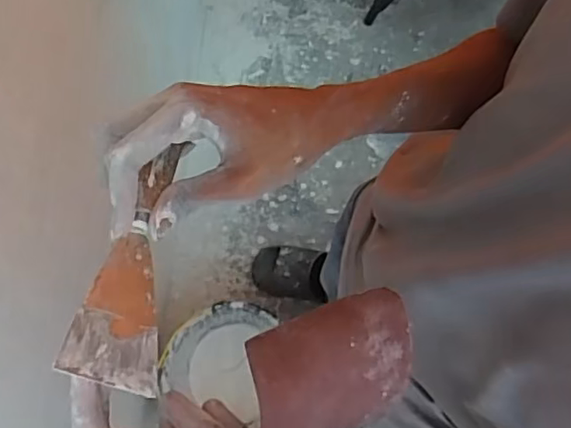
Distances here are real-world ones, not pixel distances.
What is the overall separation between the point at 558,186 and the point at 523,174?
28 mm

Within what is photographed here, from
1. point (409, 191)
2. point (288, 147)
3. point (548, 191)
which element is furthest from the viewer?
point (409, 191)

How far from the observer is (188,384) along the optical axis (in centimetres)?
136.5

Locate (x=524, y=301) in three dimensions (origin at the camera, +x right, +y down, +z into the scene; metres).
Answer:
(0.118, 0.042, 0.308)

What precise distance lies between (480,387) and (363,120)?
0.582 ft

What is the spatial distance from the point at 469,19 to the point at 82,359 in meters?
1.761

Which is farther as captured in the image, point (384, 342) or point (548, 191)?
point (384, 342)

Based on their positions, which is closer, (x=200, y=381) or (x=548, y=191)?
(x=548, y=191)

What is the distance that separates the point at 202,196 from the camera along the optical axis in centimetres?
35.0

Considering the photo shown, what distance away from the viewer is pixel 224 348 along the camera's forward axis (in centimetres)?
140.8

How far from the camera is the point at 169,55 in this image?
1567mm

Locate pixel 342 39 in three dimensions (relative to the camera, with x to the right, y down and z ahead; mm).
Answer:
(169, -514, 1731)

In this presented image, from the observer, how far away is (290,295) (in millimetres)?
1520

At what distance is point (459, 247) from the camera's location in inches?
14.03

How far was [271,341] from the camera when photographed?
361 millimetres

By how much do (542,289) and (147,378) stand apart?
0.191 metres

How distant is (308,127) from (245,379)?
1136mm

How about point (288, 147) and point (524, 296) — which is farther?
point (288, 147)

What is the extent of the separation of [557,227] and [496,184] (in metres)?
0.057

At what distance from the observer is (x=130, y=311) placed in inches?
12.24

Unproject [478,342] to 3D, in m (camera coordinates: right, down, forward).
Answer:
(0.113, 0.074, 0.368)

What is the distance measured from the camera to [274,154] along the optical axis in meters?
0.346

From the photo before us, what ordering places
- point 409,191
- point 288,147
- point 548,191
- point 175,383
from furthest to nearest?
point 175,383 → point 409,191 → point 288,147 → point 548,191
